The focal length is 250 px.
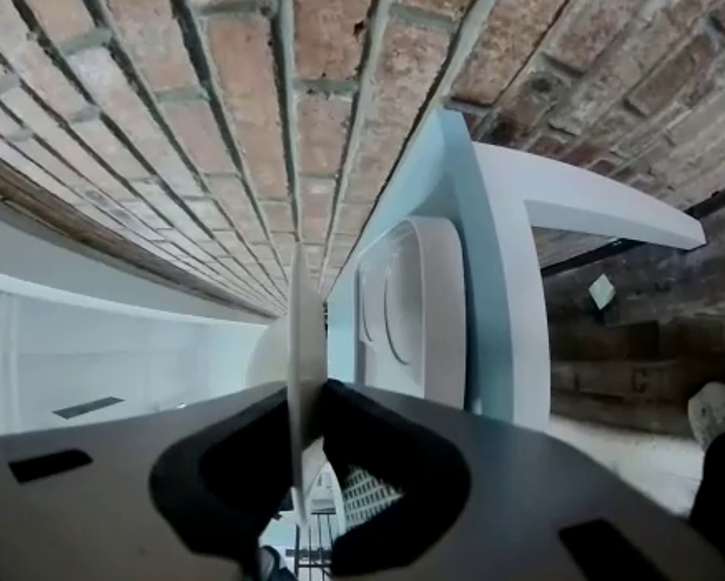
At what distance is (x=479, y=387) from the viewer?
0.460 ft

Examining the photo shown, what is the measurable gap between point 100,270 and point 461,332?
812 millimetres

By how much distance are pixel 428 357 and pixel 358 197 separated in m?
0.253

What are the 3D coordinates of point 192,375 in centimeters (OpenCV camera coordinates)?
(-278.8, 151.8, 357.6)

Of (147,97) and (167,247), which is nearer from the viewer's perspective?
(147,97)

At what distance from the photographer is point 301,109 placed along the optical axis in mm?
174

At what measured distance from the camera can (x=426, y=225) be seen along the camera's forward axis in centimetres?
15.3

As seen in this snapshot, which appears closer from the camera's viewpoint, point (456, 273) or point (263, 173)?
point (456, 273)

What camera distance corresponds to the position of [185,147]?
0.194 meters

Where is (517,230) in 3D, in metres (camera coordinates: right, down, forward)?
(0.119, -0.042, 0.177)

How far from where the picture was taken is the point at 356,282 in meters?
0.362

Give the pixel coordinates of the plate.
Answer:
(301, 362)

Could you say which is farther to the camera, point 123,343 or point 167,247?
point 123,343

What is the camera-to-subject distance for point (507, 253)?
0.555 feet

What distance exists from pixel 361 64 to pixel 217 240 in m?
0.458

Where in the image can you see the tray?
(419, 312)

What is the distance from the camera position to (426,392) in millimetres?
141

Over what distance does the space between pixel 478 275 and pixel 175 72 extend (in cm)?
25.9

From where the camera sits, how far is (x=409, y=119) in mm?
193
